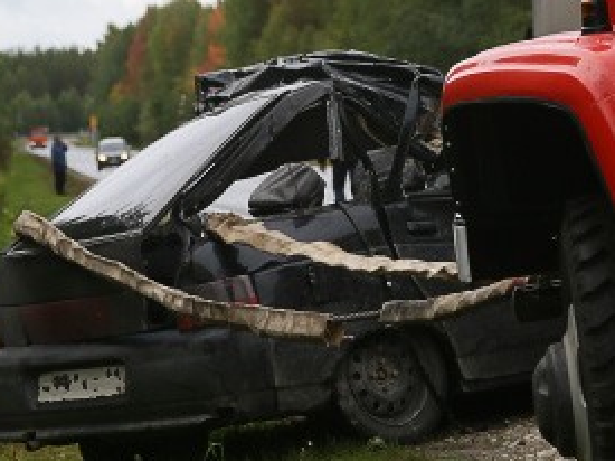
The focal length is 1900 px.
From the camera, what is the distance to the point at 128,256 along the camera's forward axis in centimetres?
827

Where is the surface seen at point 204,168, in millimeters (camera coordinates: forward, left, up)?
(8585, 465, 278)

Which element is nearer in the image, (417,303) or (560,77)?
(560,77)

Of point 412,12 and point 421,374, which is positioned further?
point 412,12

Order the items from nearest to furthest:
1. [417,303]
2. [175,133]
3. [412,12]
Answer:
[417,303], [175,133], [412,12]

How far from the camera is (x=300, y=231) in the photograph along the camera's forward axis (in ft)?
28.4

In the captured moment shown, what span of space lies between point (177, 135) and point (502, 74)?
440cm

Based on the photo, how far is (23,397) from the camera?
822 centimetres

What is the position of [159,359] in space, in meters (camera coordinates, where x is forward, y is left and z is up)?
(8.09, 0.63, -0.55)

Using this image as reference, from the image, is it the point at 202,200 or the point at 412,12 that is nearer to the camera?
the point at 202,200

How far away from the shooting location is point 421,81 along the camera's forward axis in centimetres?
924

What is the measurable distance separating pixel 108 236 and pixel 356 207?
3.97ft

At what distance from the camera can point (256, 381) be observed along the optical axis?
8.24m

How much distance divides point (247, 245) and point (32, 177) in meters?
60.7

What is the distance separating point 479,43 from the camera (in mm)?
51948

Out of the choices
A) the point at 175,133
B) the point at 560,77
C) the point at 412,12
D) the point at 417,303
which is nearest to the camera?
the point at 560,77

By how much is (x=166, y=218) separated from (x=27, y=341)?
0.81m

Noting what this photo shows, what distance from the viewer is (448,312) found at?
754 cm

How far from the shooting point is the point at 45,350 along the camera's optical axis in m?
8.24

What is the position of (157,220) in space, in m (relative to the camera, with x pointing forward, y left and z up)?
(8.35, 0.66, 0.04)

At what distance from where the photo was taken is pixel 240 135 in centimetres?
877

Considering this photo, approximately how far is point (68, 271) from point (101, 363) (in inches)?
17.6

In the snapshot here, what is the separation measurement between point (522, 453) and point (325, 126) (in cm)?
187
